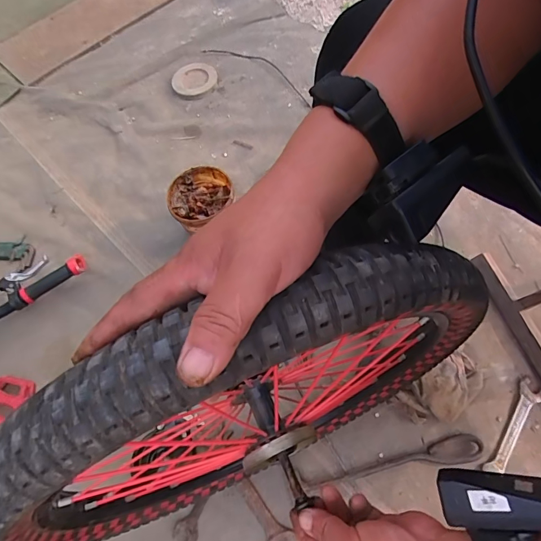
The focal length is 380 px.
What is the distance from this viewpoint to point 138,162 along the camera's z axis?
2.991 ft

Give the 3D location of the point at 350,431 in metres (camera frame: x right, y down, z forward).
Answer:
(0.127, 0.254, 0.624)

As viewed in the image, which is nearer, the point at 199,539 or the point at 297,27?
the point at 199,539

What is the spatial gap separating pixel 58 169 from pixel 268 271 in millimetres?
970

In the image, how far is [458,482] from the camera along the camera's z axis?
0.945 feet

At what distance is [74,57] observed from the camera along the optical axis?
3.748 feet

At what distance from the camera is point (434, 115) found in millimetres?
232

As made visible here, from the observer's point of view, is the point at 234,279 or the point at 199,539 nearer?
the point at 234,279

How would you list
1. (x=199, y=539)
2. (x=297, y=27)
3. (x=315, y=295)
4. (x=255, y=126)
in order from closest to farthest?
(x=315, y=295)
(x=199, y=539)
(x=255, y=126)
(x=297, y=27)

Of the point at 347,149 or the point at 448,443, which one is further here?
the point at 448,443

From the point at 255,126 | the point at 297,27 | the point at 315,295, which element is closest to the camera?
the point at 315,295

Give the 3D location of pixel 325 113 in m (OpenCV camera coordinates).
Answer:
(0.032, -0.093, 0.219)

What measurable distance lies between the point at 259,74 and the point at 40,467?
1.05m

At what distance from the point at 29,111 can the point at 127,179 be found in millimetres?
420

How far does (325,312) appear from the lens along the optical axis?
20.5 centimetres

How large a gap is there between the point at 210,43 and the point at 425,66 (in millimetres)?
1061

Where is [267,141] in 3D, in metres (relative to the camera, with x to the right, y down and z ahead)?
(-0.008, -0.313, 0.902)

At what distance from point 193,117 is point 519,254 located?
81.2 centimetres

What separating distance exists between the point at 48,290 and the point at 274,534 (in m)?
0.58

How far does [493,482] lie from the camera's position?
280 millimetres

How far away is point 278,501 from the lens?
609 mm

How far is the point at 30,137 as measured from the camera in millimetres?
1003

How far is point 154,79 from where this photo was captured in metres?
1.07
